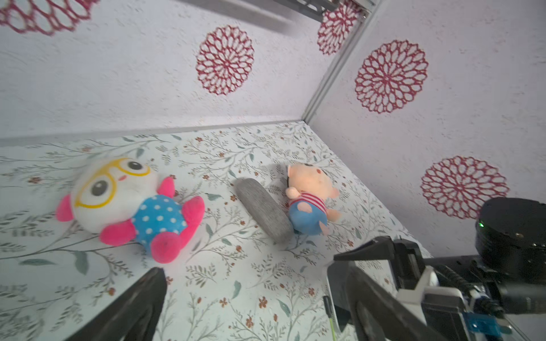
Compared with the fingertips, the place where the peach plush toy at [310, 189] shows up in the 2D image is higher.
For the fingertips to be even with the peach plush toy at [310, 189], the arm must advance 0.320 m.
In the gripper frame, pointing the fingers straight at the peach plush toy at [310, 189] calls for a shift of 0.119 m right and 0.159 m down.
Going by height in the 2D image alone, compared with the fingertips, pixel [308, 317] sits lower.
